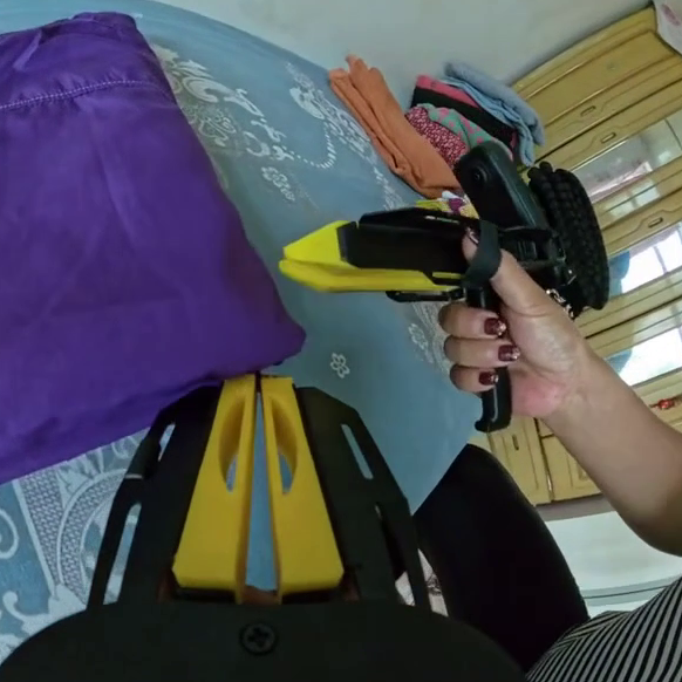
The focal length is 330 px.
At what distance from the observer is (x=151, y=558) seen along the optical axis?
5.1cm

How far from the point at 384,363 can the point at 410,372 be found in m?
0.063

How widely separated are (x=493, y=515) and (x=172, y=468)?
543mm

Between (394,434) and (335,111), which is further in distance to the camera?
(335,111)

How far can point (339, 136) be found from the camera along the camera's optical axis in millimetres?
729

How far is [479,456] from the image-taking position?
1.808 ft

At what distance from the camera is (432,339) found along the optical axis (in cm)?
55.0

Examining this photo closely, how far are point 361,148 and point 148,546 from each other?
3.056 ft

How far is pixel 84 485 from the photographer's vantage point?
143mm

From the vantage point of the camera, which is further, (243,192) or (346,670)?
(243,192)

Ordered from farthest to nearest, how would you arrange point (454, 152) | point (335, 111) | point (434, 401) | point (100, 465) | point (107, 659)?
1. point (454, 152)
2. point (335, 111)
3. point (434, 401)
4. point (100, 465)
5. point (107, 659)

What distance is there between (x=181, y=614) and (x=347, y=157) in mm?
794

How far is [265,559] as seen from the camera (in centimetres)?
19.9

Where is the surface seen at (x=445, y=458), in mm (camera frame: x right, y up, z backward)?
(157, -162, -450)

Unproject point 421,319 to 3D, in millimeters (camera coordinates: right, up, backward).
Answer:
(131, 37, -541)

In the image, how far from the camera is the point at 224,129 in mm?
386

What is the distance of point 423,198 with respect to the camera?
3.194 ft

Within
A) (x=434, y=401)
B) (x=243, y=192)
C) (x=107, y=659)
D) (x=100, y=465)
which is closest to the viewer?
(x=107, y=659)

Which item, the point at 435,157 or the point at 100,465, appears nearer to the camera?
the point at 100,465

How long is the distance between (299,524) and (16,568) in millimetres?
188

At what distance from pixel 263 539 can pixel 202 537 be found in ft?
0.584

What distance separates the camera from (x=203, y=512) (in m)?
0.064

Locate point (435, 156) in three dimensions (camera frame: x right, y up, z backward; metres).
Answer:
(0.336, 0.610, -1.018)
